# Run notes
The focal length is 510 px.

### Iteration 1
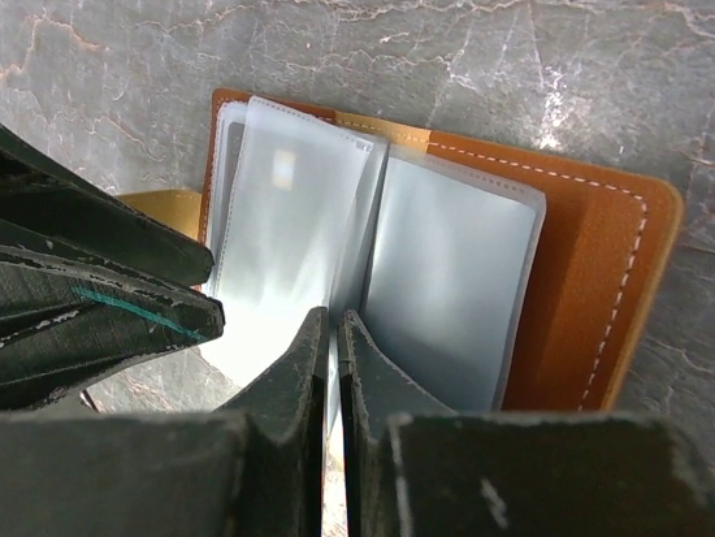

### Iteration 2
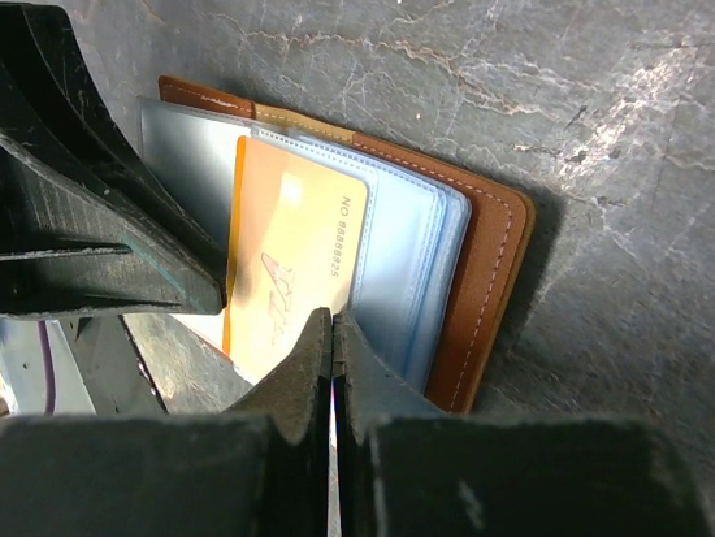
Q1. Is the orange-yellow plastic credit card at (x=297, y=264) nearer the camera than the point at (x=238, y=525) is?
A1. No.

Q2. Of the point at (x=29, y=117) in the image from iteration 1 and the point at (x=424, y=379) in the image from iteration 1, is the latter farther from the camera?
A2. No.

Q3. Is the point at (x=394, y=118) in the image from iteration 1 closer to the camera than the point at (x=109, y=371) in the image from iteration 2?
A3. Yes.

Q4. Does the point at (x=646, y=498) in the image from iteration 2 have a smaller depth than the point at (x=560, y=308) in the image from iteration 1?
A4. Yes.

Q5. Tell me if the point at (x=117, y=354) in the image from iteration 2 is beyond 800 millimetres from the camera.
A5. No.

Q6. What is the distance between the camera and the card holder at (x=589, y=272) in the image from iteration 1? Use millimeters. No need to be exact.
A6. 110 millimetres.

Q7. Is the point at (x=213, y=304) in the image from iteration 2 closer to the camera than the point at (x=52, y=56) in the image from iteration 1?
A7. Yes.

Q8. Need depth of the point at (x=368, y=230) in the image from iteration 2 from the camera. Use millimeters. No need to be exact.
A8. 135 millimetres.

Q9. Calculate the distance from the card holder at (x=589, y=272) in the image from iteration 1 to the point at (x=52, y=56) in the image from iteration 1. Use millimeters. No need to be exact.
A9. 297 millimetres.

